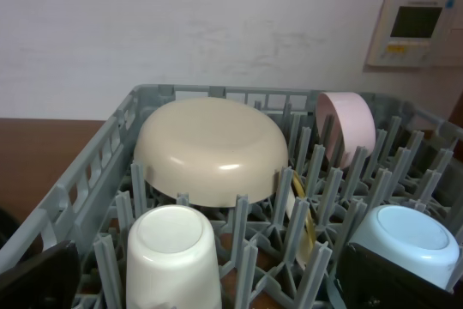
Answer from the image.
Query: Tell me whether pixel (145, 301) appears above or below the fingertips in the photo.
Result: Below.
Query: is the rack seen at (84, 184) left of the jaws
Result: Yep.
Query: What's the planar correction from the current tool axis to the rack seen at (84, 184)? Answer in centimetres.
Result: 13.0 centimetres to the left; 7.7 centimetres down.
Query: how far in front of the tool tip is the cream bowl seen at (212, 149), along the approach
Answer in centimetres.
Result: 20.0 centimetres.
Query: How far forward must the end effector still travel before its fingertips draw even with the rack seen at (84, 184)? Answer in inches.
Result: 6.9 inches.
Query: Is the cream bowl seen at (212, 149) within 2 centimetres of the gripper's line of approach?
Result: Nope.
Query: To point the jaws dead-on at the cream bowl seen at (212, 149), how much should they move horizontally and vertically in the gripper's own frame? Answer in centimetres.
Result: 0.2 centimetres to the right; 4.8 centimetres down.
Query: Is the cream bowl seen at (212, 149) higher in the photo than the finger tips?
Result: Yep.
